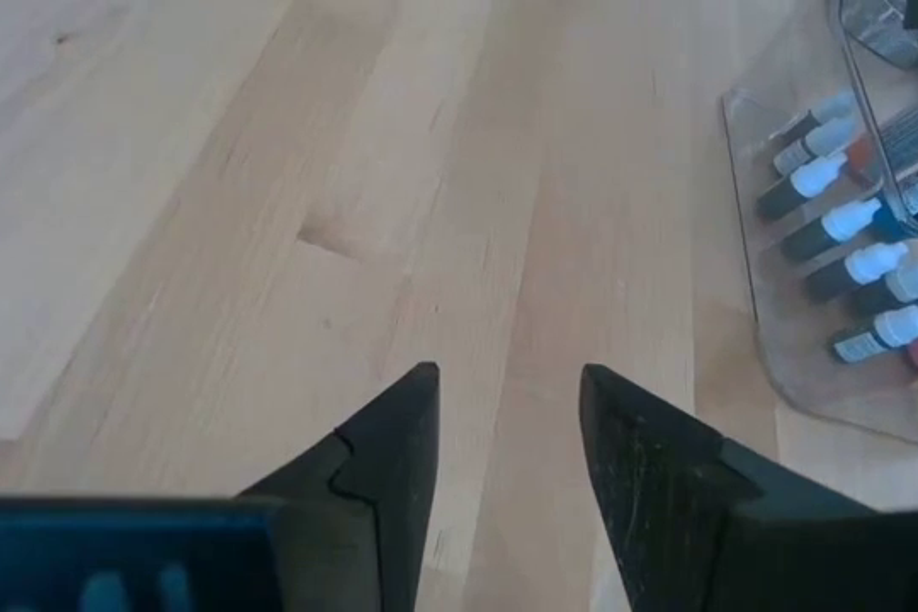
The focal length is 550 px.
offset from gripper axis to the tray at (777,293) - right by 16 centimeters, down by 4 centimeters
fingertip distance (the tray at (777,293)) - 25 centimeters
